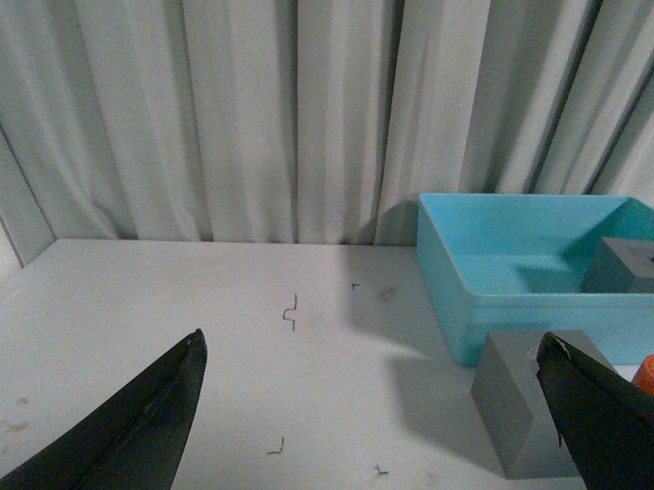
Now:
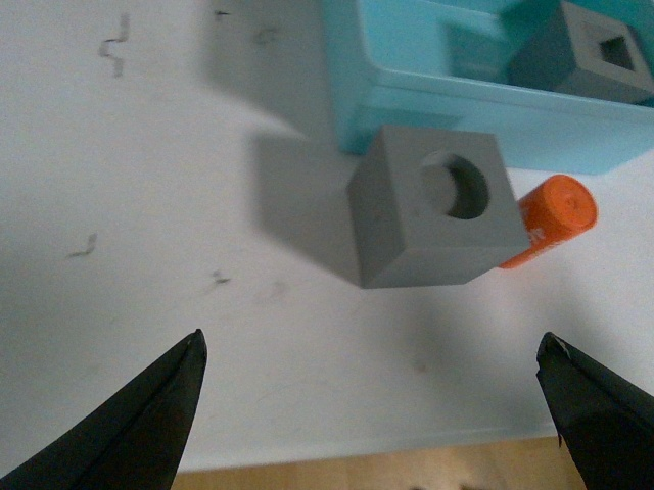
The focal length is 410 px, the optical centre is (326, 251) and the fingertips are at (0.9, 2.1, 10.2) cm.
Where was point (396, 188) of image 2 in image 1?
[513, 374]
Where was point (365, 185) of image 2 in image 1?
[486, 384]
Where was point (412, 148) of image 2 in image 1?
[518, 345]
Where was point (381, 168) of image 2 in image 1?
[497, 363]
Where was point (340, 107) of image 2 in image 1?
[451, 332]
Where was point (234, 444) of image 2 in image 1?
out of view
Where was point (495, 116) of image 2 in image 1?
[579, 318]
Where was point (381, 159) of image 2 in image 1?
[495, 358]
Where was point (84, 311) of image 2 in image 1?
out of view
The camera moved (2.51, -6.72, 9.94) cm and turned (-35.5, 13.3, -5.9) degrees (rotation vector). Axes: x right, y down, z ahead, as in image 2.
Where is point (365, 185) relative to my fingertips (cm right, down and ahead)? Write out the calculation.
Same point in image 1: (486, 384)
Lens distortion: small
Corrected for the turn = (486, 384) rotated by (35.5, -13.3, 5.9) degrees = (380, 131)
Disparity in y = 131 - 185 = -54 px
Pixels from centre = 131 - 251 = -120 px
Depth = (focal length · move down - pixels from centre · move ahead) / disparity = (410 · (-6.72) - (-120) · 9.94) / (-54) = (-2755.2 - (-1192.8)) / (-54) = -1562.4 / (-54) = 28.9 cm
Right of the camera = (x - centre x) · depth / focal length = (365 - 326) · 28.9 / 410 = 2.7 cm
Down from the camera = (y - centre y) · depth / focal length = (185 - 251) · 28.9 / 410 = -4.7 cm
From the fingertips = (right, down, depth) - fingertips = (2.7, -4.7, 28.9) - (0.9, 2.1, 10.2) = (1.8, -6.8, 18.7) cm
Would closing now pinch that exact spot? no
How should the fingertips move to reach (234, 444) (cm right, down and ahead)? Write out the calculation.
Same point in image 1: out of view, so can't triangulate
Depth ≈ 24.6 cm
Right of the camera = (x - centre x) · depth / focal length = (234 - 326) · 24.6 / 410 = -5.5 cm
Down from the camera = (y - centre y) · depth / focal length = (444 - 251) · 24.6 / 410 = 11.6 cm
From the fingertips = (right, down, depth) - fingertips = (-5.5, 11.6, 24.6) - (0.9, 2.1, 10.2) = (-6.4, 9.5, 14.4) cm
Would closing now pinch that exact spot? no
